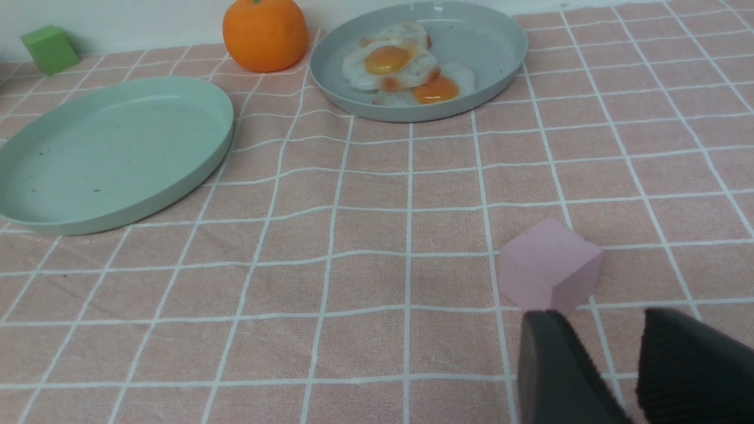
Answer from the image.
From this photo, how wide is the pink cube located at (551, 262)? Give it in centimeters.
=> approx. 5 cm
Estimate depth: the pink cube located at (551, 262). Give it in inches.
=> approx. 10 in
